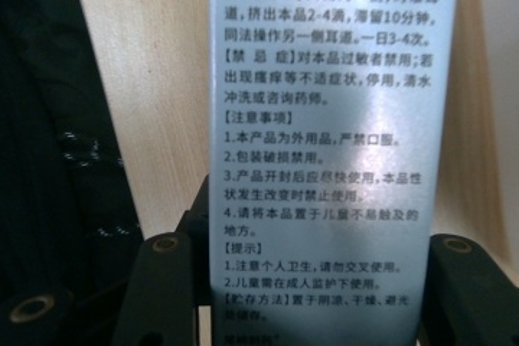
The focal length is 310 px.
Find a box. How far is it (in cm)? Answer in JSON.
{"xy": [319, 130], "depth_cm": 6.3}
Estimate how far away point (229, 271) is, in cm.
6.7
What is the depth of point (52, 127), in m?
0.192
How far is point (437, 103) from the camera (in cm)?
6.2
